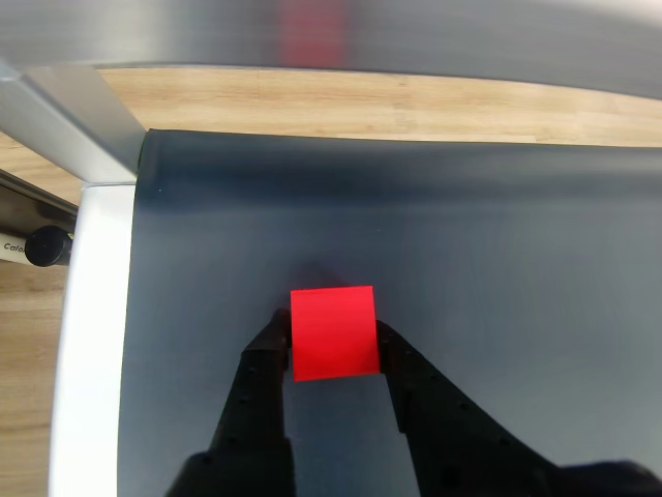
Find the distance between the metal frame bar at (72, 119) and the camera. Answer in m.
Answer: The distance between the lens and the metal frame bar at (72, 119) is 0.084 metres.
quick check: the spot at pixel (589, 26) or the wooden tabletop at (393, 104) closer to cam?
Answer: Depth-wise, of the spot at pixel (589, 26) and the wooden tabletop at (393, 104), the nearer is the spot at pixel (589, 26).
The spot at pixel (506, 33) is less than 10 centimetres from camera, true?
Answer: yep
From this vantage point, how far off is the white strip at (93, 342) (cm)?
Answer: The camera sees the white strip at (93, 342) at a depth of 10.7 centimetres.
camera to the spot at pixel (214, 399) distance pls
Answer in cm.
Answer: The depth of the spot at pixel (214, 399) is 10.7 centimetres.
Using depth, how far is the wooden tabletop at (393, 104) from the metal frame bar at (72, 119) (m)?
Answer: distance from the wooden tabletop at (393, 104) to the metal frame bar at (72, 119) is roughly 1.206 metres
